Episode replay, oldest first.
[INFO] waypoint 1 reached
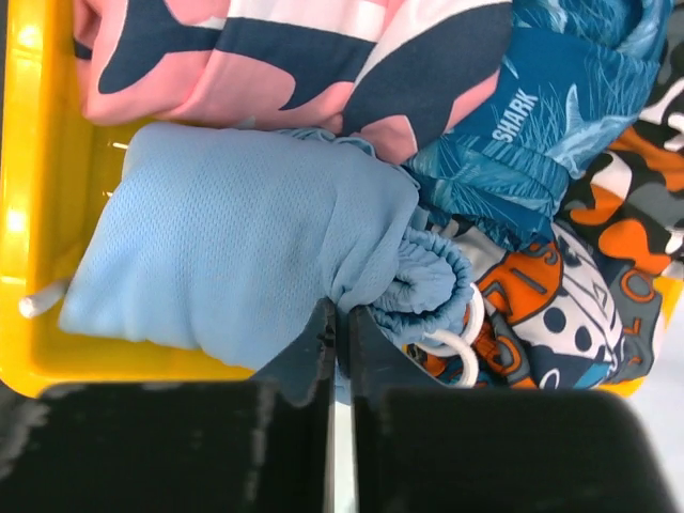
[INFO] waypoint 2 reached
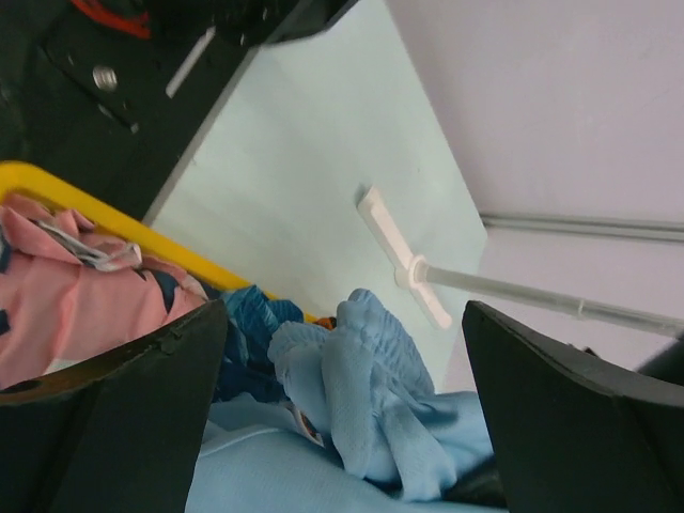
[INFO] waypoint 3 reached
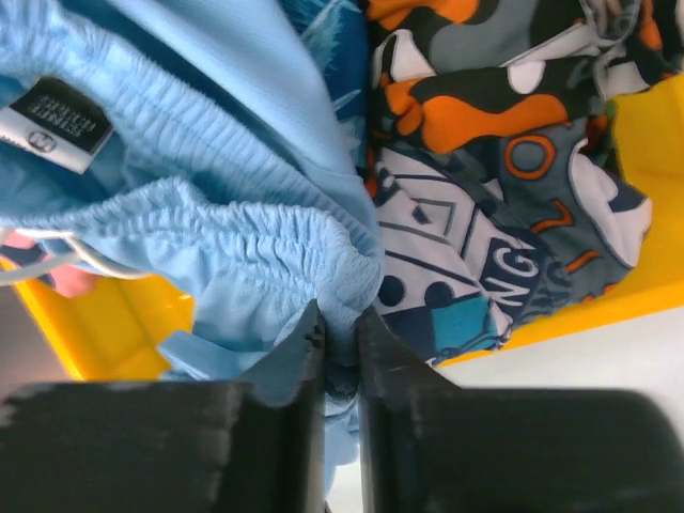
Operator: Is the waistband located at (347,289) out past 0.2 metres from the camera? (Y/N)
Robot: N.
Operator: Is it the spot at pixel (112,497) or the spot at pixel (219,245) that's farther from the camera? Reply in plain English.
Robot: The spot at pixel (219,245), by depth.
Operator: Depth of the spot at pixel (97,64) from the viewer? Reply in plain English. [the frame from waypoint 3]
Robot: I'd say 0.126 metres.
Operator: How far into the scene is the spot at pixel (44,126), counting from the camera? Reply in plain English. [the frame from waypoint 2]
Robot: Around 0.259 metres.
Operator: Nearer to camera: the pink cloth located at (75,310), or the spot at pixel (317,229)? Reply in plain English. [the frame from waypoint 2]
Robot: The pink cloth located at (75,310) is the nearer one.
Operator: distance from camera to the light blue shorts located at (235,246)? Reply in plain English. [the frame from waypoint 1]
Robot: It's roughly 0.147 metres from the lens.
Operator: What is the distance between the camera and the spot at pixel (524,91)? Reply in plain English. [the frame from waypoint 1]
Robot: Close to 0.174 metres.
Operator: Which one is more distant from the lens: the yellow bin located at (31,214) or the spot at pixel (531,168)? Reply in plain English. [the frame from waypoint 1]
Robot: The spot at pixel (531,168) lies farther out.
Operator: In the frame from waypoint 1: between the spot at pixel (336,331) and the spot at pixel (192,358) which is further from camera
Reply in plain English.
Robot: The spot at pixel (192,358) is the farther one.
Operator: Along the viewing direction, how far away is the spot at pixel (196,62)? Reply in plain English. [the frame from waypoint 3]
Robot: 0.130 metres, roughly.
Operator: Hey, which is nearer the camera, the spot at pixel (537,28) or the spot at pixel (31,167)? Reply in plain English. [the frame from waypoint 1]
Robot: That's the spot at pixel (31,167).
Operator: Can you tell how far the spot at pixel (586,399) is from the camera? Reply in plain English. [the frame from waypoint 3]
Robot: 0.034 metres from the camera.
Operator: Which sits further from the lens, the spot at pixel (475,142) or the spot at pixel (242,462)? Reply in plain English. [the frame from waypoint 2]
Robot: My answer is the spot at pixel (475,142).
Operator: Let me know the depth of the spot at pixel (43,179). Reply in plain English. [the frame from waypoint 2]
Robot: Roughly 0.211 metres.
